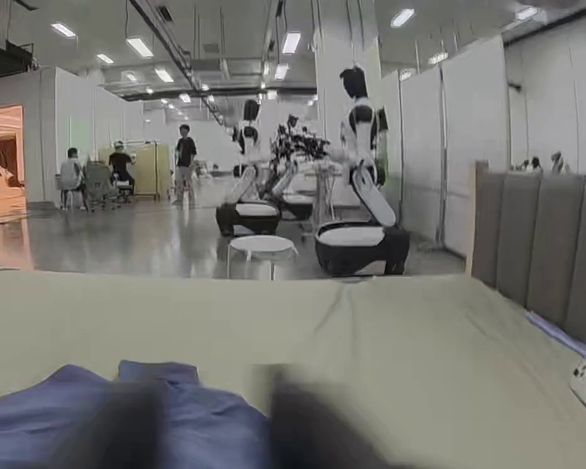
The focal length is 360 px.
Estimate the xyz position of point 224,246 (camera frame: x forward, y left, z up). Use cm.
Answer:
(382.0, 73.3, -13.4)

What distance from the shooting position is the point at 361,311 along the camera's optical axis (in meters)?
0.904

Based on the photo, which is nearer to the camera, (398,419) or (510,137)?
(398,419)

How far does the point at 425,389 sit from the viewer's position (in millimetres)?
555

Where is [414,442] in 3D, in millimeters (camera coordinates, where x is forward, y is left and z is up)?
(430, -179, -280)

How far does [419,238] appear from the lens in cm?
393.9

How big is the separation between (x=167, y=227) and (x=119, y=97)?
4486 millimetres

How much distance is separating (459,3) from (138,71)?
814.9cm

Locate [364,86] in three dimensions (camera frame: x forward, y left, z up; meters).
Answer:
(2.637, -0.599, 1.133)

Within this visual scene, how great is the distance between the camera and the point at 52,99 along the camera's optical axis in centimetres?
586.3

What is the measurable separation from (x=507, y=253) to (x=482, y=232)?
159mm

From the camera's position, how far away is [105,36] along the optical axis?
7.102 metres

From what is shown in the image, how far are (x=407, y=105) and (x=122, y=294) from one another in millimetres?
4047

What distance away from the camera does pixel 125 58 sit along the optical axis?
7.344 m

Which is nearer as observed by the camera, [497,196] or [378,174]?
[497,196]

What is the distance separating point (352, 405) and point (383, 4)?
9.278 m

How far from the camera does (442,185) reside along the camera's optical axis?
135.60 inches

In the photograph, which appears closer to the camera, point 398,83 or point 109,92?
point 398,83

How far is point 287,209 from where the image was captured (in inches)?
202.80

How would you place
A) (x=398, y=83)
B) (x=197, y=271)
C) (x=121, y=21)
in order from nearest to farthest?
(x=197, y=271), (x=398, y=83), (x=121, y=21)

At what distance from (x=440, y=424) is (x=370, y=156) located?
2.269 meters

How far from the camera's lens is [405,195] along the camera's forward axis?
4371mm

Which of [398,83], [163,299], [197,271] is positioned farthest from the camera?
[398,83]
